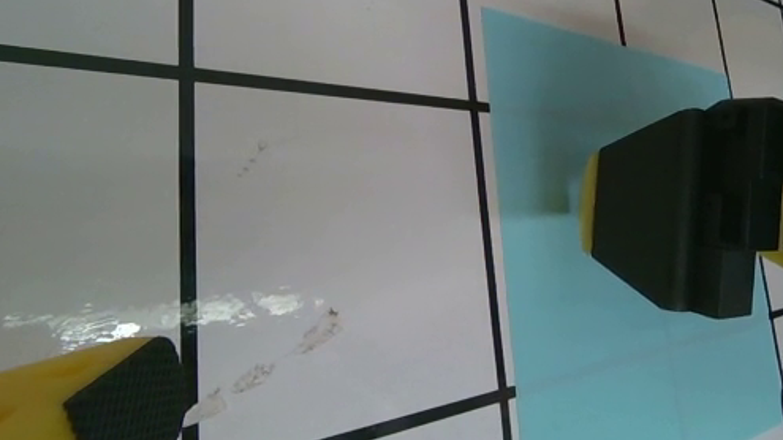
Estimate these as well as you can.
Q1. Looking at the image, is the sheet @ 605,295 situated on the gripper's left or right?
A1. right

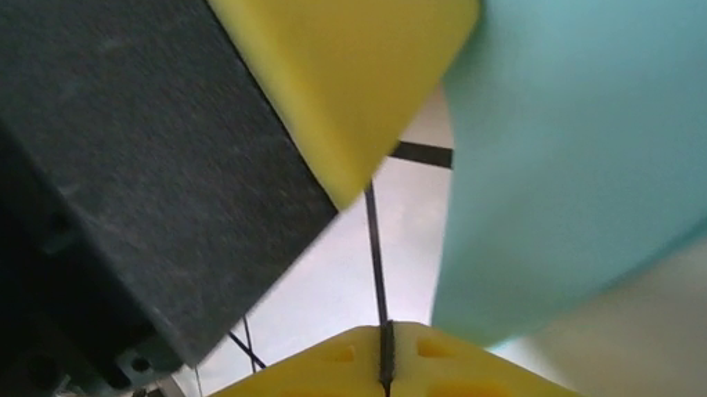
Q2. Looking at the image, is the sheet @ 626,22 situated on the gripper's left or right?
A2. right

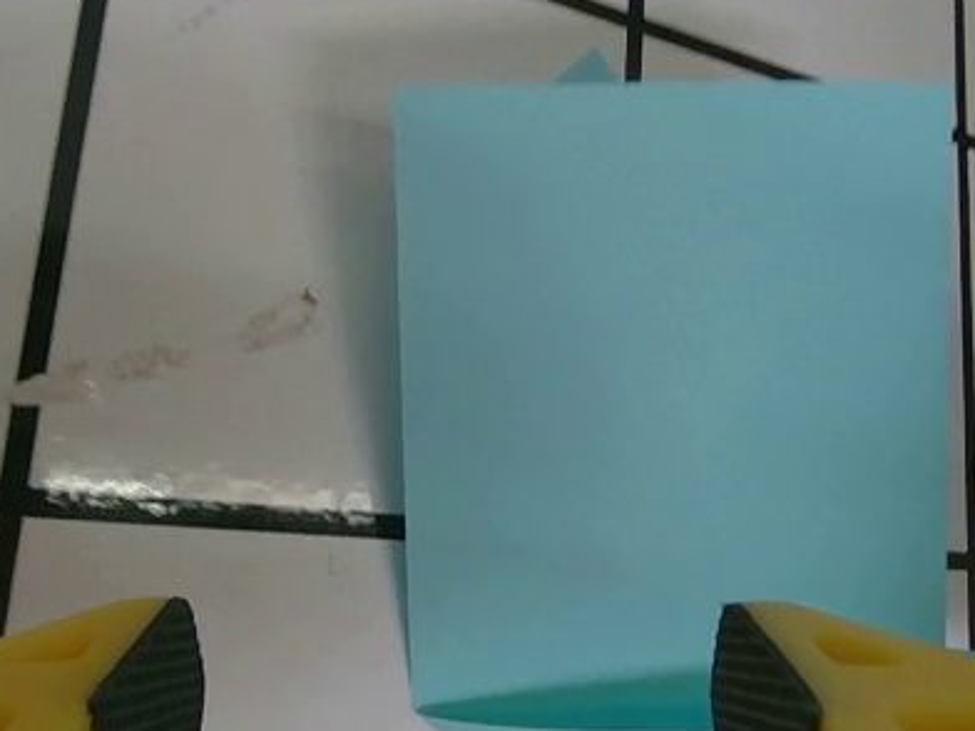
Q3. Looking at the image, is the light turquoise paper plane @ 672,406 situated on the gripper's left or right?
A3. right

